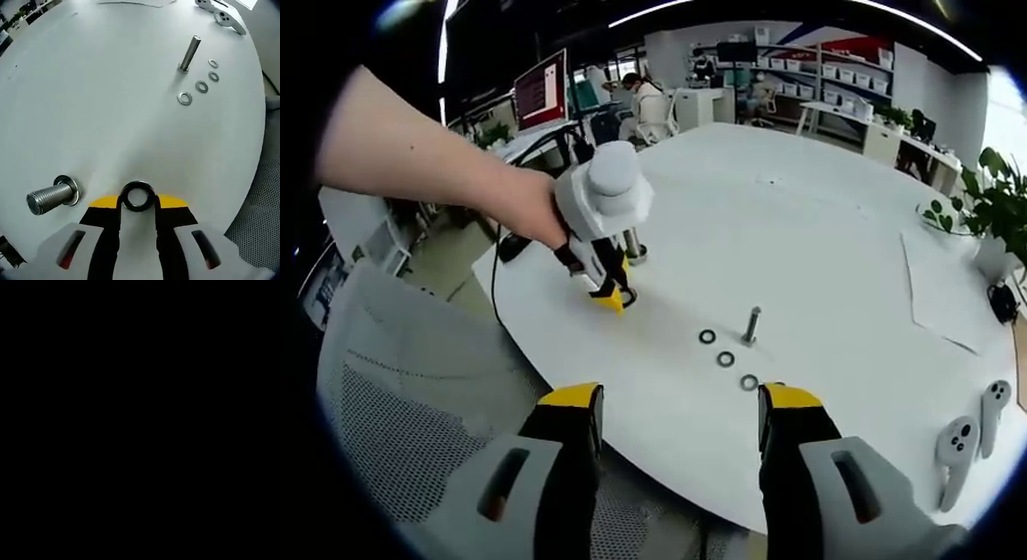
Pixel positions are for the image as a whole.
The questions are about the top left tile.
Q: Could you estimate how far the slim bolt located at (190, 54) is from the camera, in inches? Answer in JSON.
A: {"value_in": 4.3}
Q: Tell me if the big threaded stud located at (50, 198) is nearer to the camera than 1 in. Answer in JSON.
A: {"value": false}
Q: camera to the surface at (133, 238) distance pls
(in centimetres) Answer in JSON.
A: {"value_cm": 11.4}
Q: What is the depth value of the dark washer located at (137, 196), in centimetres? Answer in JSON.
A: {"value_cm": 12.2}
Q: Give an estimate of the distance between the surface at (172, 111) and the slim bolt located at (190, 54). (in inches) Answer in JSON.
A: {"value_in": 2.9}
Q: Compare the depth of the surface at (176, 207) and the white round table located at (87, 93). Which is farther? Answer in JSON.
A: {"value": "white round table located at (87, 93)"}
